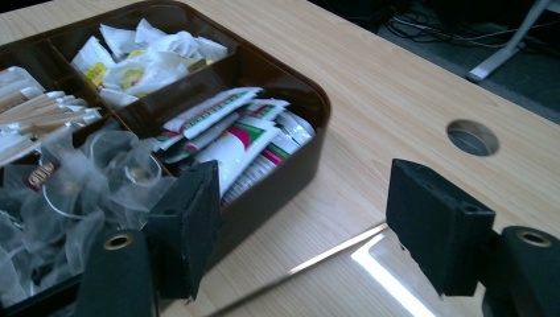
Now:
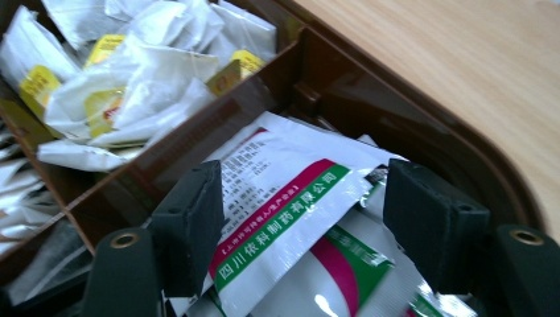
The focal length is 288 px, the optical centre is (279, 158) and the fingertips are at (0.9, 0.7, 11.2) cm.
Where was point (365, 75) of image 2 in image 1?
[272, 67]
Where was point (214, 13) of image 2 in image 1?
[194, 41]
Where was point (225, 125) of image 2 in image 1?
[197, 96]
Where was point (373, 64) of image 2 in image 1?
[272, 59]
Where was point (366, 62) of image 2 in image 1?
[269, 59]
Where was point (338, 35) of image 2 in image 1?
[255, 47]
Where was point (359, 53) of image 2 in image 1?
[266, 54]
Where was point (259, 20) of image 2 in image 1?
[218, 45]
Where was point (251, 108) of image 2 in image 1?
[212, 88]
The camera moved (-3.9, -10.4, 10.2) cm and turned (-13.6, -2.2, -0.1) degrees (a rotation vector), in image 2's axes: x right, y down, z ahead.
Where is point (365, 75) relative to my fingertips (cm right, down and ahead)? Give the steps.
In image 1: (272, 67)
Lens distortion: small
Without the rotation = (272, 67) rotated by (13.6, 2.2, 0.1) degrees = (283, -16)
Shift in y = -16 − 75 = -91 px
Pixels from centre = -16 − 158 = -174 px
Depth = (focal length × move down − pixels from centre × move ahead) / shift = (288 × (-10.4) − (-174) × 10.2) / (-91) = (-2995.2 − (-1774.8)) / (-91) = -1220.4 / (-91) = 13.4 cm
Right of the camera = (x − centre x) × depth / focal length = (365 − 279) × 13.4 / 288 = 4.0 cm
Down from the camera = (y − centre y) × depth / focal length = (75 − 158) × 13.4 / 288 = -3.9 cm
Offset = (right, down, depth) − fingertips = (4.0, -3.9, 13.4) − (0.9, 0.7, 11.2) = (3.1, -4.6, 2.2) cm
If I closed now, would that point be between the fingertips? no
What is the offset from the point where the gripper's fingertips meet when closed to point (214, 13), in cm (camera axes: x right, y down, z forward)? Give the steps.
In image 1: (194, 41)
Lens distortion: small
Without the rotation = (194, 41) rotated by (13.6, 2.2, 0.1) degrees = (195, -47)
Shift in y = -47 − 13 = -60 px
Pixels from centre = -47 − 158 = -205 px
Depth = (focal length × move down − pixels from centre × move ahead) / shift = (288 × (-10.4) − (-205) × 10.2) / (-60) = (-2995.2 − (-2091)) / (-60) = -904.2 / (-60) = 15.1 cm
Right of the camera = (x − centre x) × depth / focal length = (214 − 279) × 15.1 / 288 = -3.4 cm
Down from the camera = (y − centre y) × depth / focal length = (13 − 158) × 15.1 / 288 = -7.6 cm
Offset = (right, down, depth) − fingertips = (-3.4, -7.6, 15.1) − (0.9, 0.7, 11.2) = (-4.3, -8.3, 3.9) cm
If I closed now, would that point be between the fingertips? no
